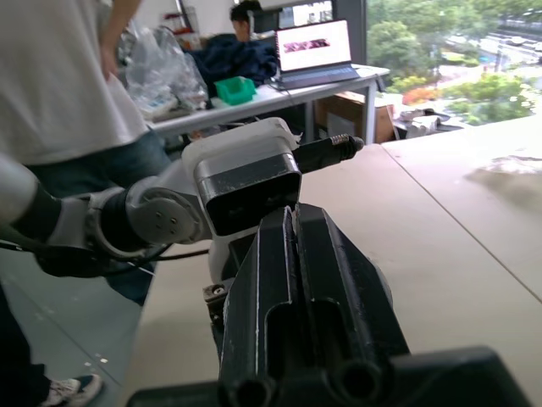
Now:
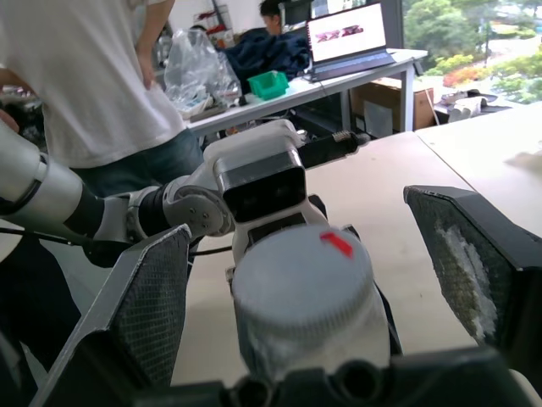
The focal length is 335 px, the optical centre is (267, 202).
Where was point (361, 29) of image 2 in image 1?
[327, 43]
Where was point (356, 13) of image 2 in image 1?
[323, 27]
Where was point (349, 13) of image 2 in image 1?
[316, 27]
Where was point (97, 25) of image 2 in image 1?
[58, 13]
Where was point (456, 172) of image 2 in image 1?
[420, 184]
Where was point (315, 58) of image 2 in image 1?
[283, 68]
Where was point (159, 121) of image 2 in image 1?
[121, 119]
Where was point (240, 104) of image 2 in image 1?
[206, 108]
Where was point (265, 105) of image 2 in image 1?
[232, 110]
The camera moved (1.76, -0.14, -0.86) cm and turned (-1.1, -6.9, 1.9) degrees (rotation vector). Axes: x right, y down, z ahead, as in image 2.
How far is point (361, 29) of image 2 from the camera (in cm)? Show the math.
Match in image 1: (327, 43)
Lens distortion: small
With the camera's turn undone = (327, 43) rotated by (1.1, 6.9, -1.9) degrees = (365, 28)
Shift in x = 365 - 361 = 4 px, too small to triangulate
Depth by eye ≈ 156.5 cm
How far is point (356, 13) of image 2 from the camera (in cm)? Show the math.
Match in image 1: (323, 27)
Lens distortion: small
With the camera's turn undone = (323, 27) rotated by (1.1, 6.9, -1.9) degrees = (360, 11)
Shift in x = 360 - 356 = 4 px, too small to triangulate
Depth by eye ≈ 156.2 cm
